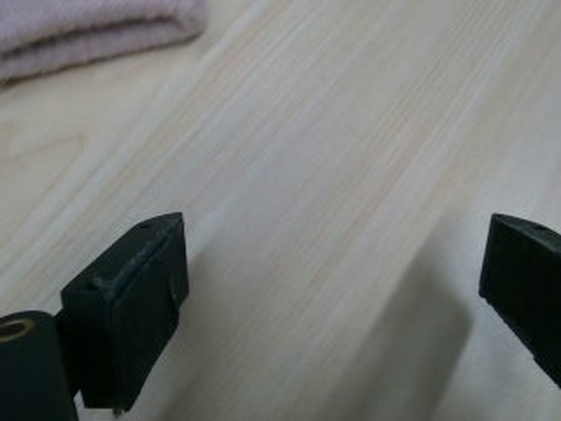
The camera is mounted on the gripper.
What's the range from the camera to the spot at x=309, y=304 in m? 0.106 metres.
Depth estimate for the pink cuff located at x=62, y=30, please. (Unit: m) 0.120 metres.
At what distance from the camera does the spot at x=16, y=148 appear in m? 0.122 metres.
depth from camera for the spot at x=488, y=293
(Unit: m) 0.086 metres.
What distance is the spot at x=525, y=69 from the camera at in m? 0.138 metres.
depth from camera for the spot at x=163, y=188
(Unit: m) 0.118 metres.
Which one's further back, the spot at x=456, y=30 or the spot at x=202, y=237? The spot at x=456, y=30.
